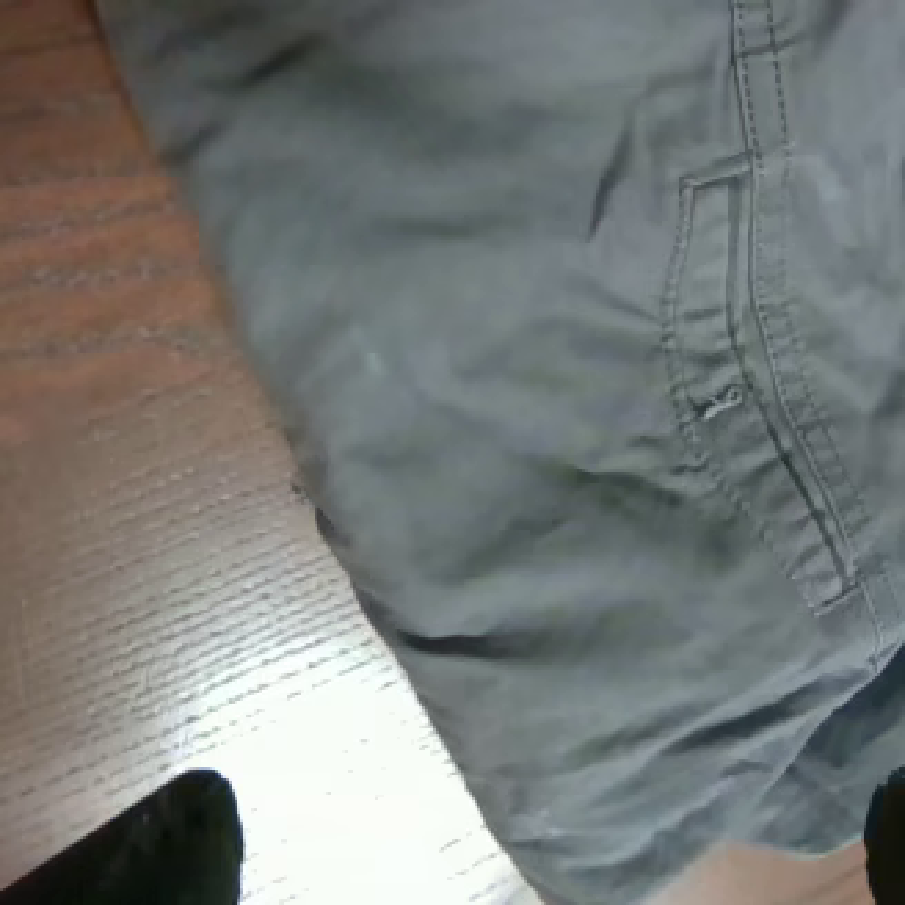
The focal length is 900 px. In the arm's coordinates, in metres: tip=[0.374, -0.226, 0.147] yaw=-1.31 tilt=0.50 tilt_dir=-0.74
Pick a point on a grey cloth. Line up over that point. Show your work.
Grey cloth: at (622, 252)
Going straight down, the gripper lands at: (307, 522)
Error right in the picture ≈ 0.090 m
Error up in the picture ≈ 0.072 m
Picture right, in the arm's axes = (cos(yaw), sin(yaw)) = (cos(-1.31), sin(-1.31)) = (0.258, -0.966)
Picture up, in the arm's axes = (-sin(yaw), cos(yaw)) = (0.966, 0.258)
Move = error right × picture right + error up × picture up = 0.090 × (0.258, -0.966) + 0.072 × (0.966, 0.258) = (0.093, -0.068) m
Target = tip + move = (0.374, -0.226) + (0.093, -0.068) = (0.467, -0.294) m
Length of the move = √(0.093² + (-0.068)²) = 0.115 m
Lined up already (within 0.02 m)? 0.115 ≥ 0.02, so no
